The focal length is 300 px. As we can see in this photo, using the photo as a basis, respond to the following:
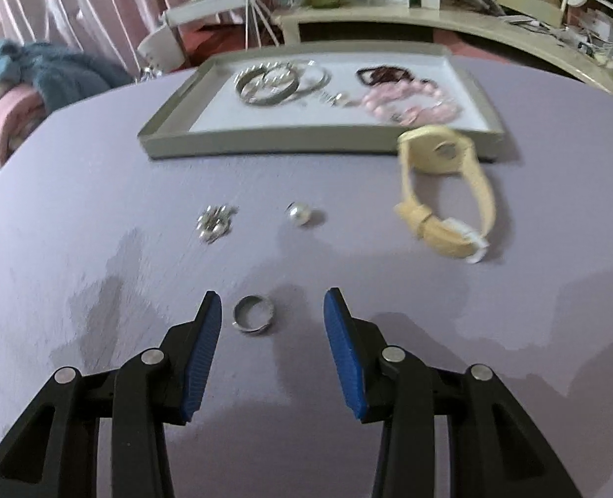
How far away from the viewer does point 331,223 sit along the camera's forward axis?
18.0cm

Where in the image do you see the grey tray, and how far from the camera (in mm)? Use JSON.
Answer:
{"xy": [169, 143], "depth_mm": 223}

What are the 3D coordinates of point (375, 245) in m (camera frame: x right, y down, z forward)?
(0.039, -0.002, 0.168)

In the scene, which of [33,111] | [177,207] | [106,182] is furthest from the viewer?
[33,111]

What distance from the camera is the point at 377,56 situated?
0.300 m

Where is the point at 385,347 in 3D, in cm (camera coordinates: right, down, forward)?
(2.4, 2.9, 8.5)

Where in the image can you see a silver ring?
[252, 313]

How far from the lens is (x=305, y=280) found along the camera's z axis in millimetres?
160

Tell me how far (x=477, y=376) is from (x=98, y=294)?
209 millimetres

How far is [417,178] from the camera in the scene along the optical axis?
0.192 meters

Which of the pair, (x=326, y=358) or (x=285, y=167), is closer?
(x=326, y=358)

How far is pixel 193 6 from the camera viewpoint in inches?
18.69

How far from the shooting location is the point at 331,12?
20.87 inches

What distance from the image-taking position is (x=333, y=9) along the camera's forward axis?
0.545 m

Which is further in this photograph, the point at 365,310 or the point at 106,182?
the point at 106,182

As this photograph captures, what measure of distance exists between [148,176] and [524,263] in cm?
28.8

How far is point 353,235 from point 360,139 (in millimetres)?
72

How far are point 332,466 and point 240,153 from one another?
21.7 cm

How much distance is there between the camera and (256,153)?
22.5 centimetres
